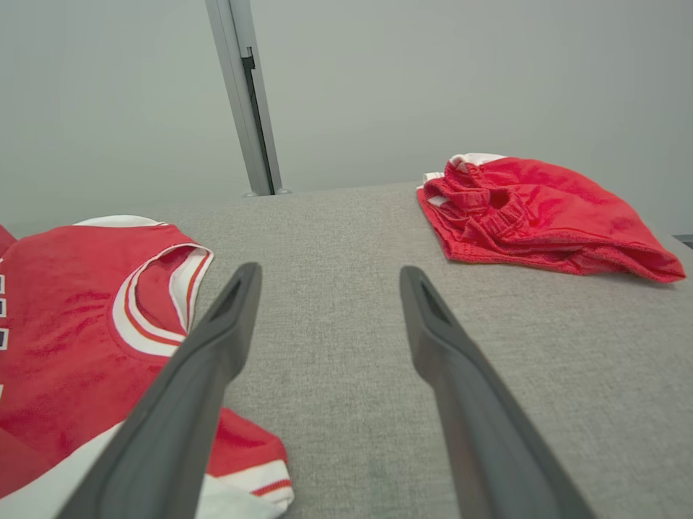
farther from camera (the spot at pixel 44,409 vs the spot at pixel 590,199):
spot at pixel 590,199
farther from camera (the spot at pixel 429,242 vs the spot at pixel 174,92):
spot at pixel 174,92
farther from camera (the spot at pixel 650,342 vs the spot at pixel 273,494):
spot at pixel 650,342
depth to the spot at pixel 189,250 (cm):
30
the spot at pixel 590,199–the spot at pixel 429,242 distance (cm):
15
